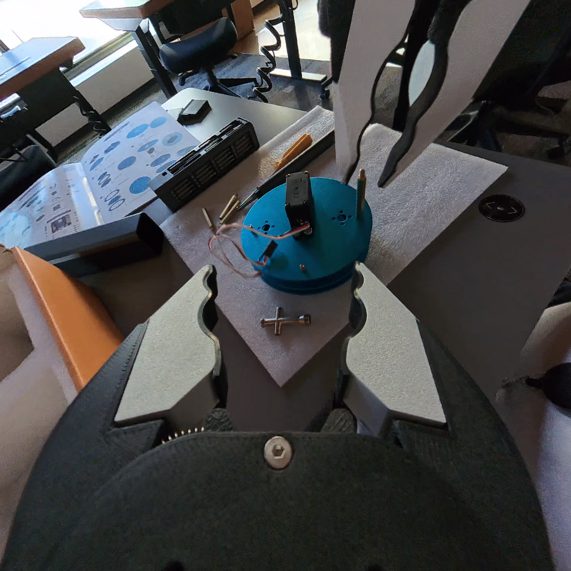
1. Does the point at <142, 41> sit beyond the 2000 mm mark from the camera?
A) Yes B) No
B) No
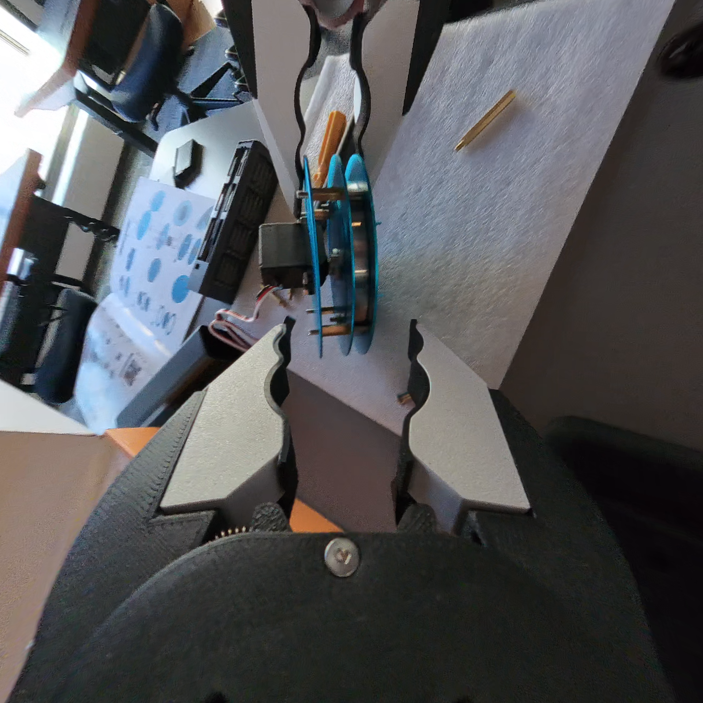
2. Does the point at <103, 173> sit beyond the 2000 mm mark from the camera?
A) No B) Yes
B) Yes
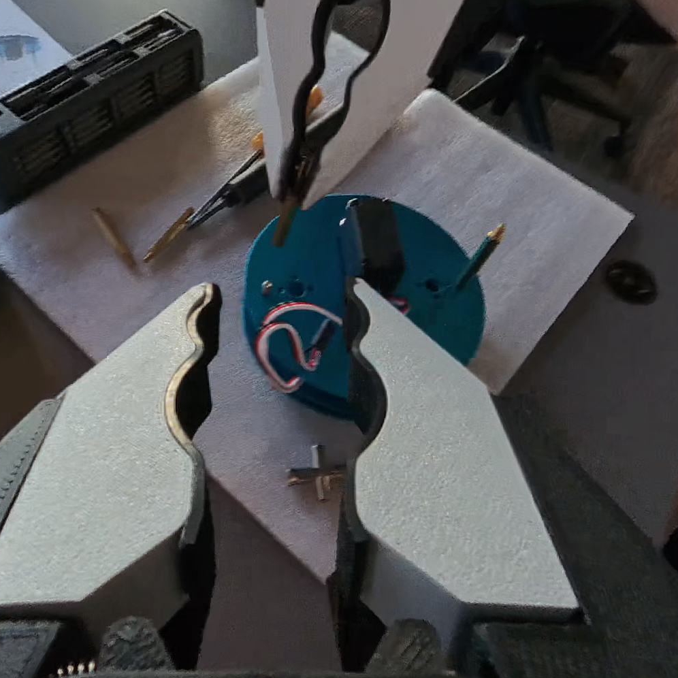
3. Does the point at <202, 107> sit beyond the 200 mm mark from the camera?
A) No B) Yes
B) Yes
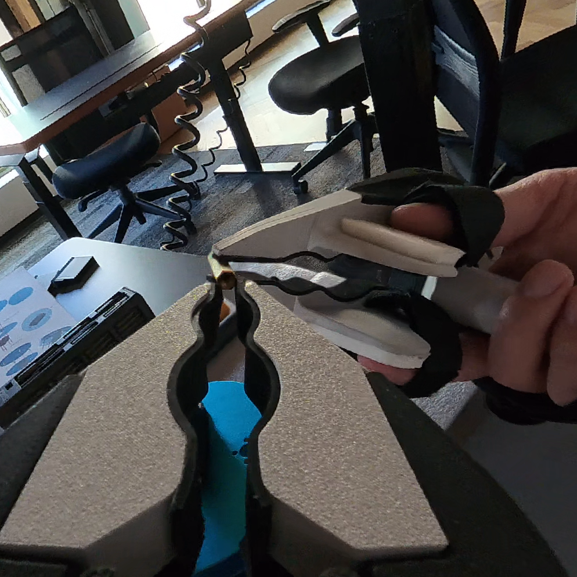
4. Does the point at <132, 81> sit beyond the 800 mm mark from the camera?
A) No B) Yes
B) Yes
